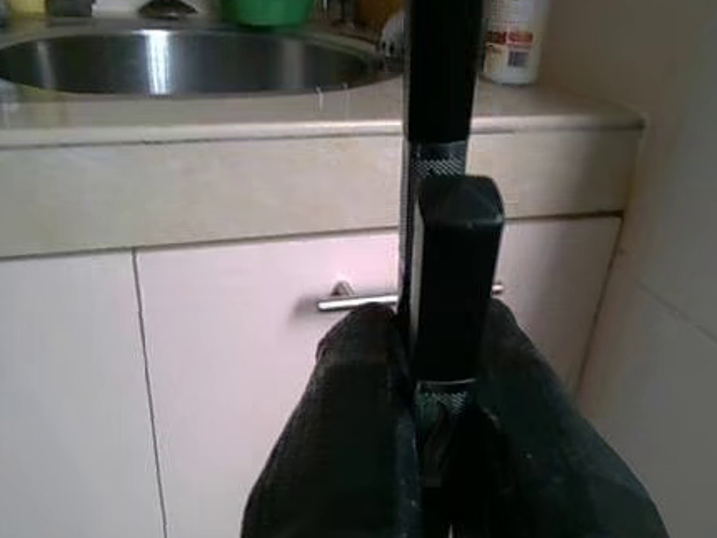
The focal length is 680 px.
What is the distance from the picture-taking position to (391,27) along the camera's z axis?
713mm

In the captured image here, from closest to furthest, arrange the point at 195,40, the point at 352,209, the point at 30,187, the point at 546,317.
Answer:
1. the point at 30,187
2. the point at 352,209
3. the point at 546,317
4. the point at 195,40

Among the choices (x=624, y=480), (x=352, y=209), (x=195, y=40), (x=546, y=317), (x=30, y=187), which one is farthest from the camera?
(x=195, y=40)

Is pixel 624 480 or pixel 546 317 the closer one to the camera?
pixel 624 480

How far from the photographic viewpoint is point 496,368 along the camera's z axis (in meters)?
0.07

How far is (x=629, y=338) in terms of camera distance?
54.2 centimetres

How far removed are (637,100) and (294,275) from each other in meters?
0.29

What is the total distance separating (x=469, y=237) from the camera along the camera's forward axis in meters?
0.06

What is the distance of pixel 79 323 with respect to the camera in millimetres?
450

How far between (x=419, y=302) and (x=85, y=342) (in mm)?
439

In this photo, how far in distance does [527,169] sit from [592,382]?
216 millimetres

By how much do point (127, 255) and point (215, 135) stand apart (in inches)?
3.87

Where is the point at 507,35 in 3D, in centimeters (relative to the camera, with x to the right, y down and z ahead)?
(12.6, -19.7, 57.0)

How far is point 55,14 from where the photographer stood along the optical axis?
798 millimetres

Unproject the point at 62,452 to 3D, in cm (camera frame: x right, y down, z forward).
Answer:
(-21.7, 13.4, 49.0)

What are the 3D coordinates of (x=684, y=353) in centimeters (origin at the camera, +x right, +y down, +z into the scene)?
(23.6, 6.2, 48.6)

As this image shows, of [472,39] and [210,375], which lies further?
[210,375]

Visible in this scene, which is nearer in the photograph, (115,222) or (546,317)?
(115,222)

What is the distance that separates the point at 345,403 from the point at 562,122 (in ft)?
1.50

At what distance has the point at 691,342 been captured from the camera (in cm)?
48.0

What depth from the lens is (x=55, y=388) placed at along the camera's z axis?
46.6 centimetres

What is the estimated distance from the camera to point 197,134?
417mm

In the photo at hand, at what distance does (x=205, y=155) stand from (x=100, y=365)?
0.550 feet
